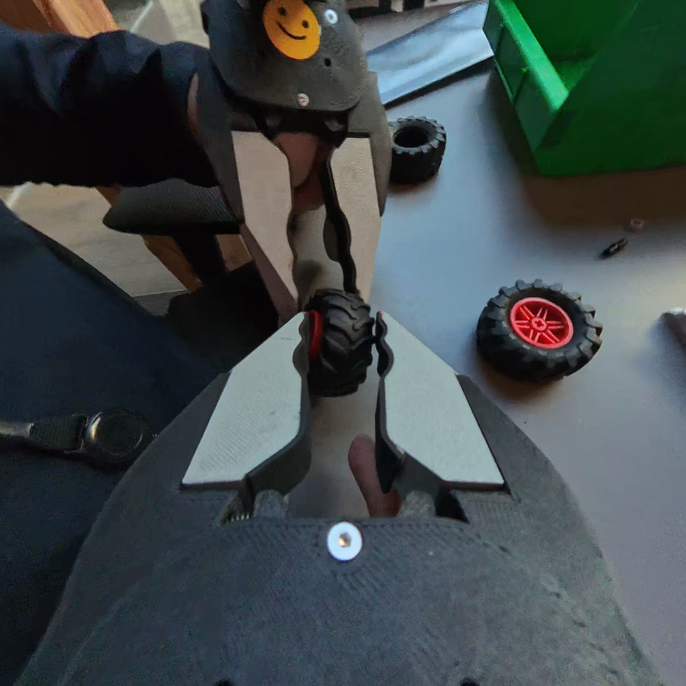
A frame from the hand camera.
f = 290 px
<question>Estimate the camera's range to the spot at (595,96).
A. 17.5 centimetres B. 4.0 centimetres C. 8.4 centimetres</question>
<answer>A. 17.5 centimetres</answer>
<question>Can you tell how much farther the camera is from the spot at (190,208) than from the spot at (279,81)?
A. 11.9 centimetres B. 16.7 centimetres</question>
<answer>B. 16.7 centimetres</answer>
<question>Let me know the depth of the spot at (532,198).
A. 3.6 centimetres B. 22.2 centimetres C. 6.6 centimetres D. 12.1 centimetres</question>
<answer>B. 22.2 centimetres</answer>
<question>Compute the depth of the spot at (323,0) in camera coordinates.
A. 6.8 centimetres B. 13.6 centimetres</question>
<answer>B. 13.6 centimetres</answer>
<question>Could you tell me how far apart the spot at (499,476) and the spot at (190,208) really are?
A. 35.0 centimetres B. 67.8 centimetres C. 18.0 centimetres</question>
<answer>A. 35.0 centimetres</answer>
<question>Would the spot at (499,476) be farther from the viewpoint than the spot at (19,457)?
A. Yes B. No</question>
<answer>B. No</answer>
